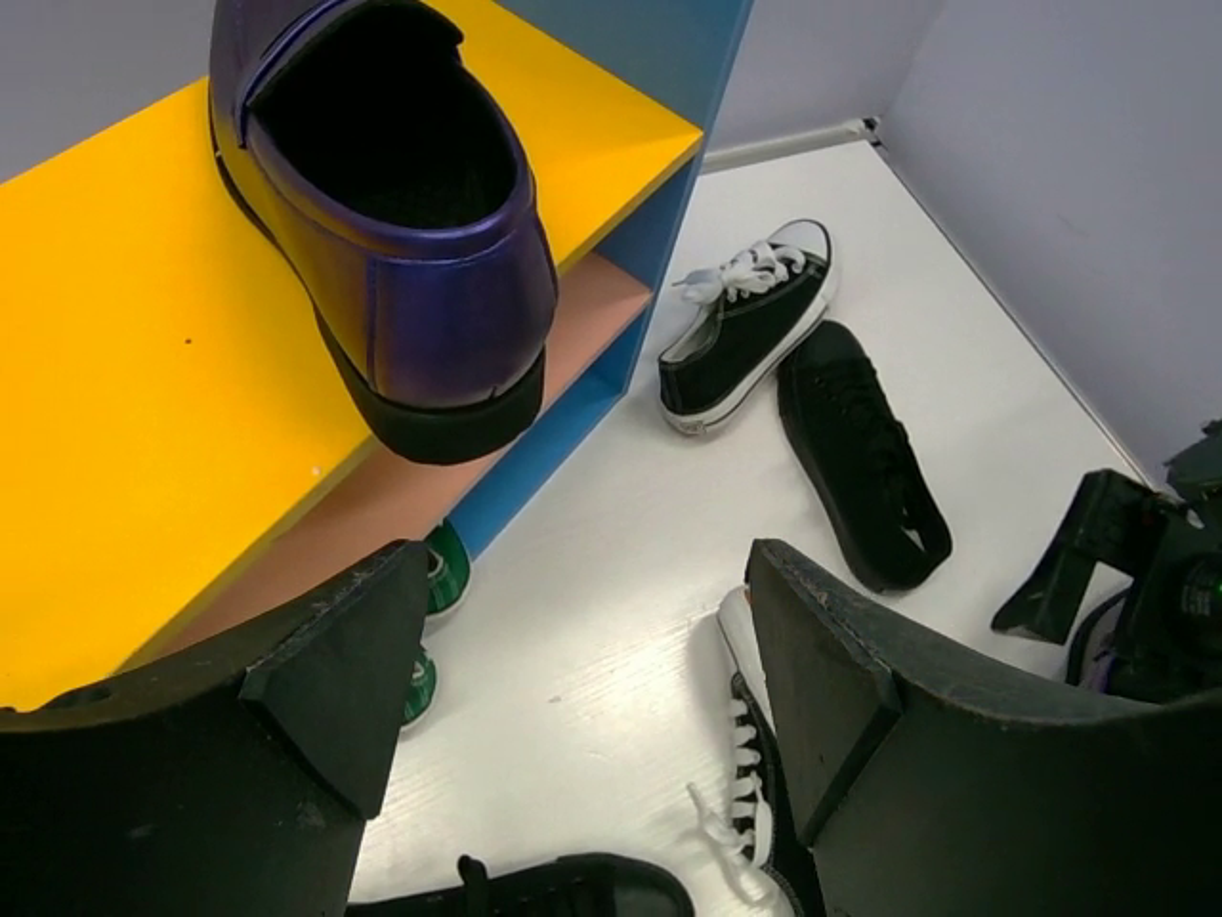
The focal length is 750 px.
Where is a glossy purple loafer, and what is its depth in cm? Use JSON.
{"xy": [371, 157], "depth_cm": 30.1}
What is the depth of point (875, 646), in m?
0.088
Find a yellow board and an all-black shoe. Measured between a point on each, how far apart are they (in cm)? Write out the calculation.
Yellow board: at (180, 419), depth ≈ 27.9 cm
All-black shoe: at (846, 434), depth ≈ 60.4 cm
Gap in the image plane ≈ 35.1 cm
Depth gap = 60.4 − 27.9 = 32.5 cm
Distance = √(gap in the image plane² + depth gap²) = √(35.1² + 32.5²) = 47.8 cm
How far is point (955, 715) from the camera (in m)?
0.062
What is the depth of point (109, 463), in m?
0.268
